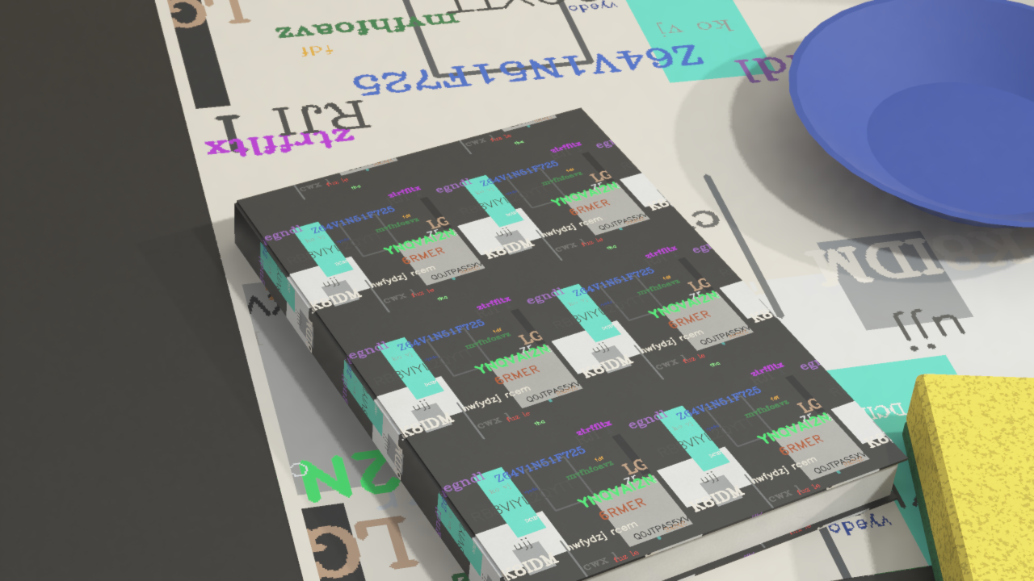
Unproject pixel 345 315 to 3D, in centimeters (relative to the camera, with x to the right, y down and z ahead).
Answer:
(-5.6, 0.8, 72.6)

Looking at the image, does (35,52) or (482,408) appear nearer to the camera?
(482,408)

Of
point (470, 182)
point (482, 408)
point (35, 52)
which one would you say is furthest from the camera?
point (35, 52)

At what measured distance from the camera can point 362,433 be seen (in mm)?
711

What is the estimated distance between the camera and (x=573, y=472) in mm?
678

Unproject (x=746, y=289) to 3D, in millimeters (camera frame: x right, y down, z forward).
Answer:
(77, 0, 751)

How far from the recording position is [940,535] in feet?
2.213

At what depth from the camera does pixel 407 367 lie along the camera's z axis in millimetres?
709

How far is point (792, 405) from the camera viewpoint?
0.708 meters

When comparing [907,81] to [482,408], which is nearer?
[482,408]

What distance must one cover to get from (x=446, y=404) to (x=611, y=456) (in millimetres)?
55

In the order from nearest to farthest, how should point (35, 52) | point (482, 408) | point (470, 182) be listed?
1. point (482, 408)
2. point (470, 182)
3. point (35, 52)

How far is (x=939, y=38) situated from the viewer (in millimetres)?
885

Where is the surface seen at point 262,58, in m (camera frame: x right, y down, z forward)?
(-0.098, -0.090, 0.865)

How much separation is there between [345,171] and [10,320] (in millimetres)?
127

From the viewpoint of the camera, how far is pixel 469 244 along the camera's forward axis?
2.487 feet

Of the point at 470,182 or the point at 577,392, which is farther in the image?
the point at 470,182

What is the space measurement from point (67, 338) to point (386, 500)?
12.7 centimetres

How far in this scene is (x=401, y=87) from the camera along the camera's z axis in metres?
0.857

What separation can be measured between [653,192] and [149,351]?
18.5cm

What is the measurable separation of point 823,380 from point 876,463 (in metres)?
0.039

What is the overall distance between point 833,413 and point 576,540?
4.02 inches

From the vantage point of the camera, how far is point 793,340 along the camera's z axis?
0.732 m
